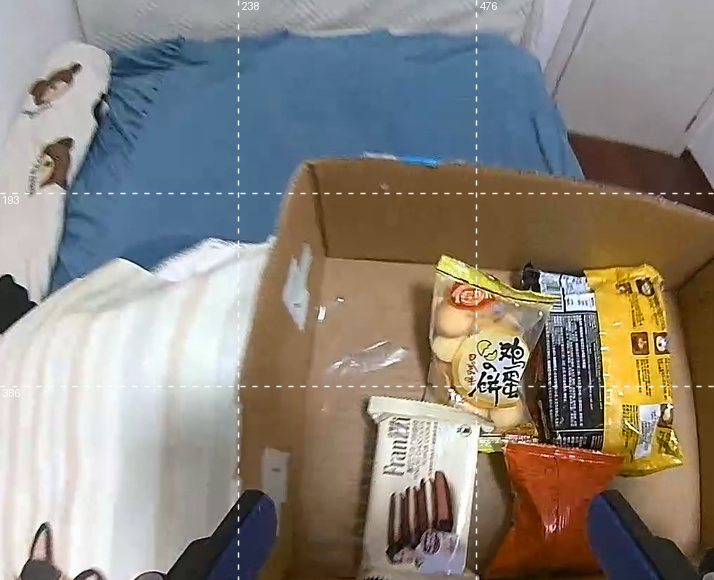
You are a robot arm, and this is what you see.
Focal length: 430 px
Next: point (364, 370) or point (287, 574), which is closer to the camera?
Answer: Point (287, 574).
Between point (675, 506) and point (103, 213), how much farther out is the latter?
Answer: 56.3 cm.
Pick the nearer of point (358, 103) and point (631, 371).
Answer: Point (631, 371).
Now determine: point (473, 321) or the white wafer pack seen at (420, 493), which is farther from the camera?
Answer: Point (473, 321).
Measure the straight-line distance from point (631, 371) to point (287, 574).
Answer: 26.0 cm.
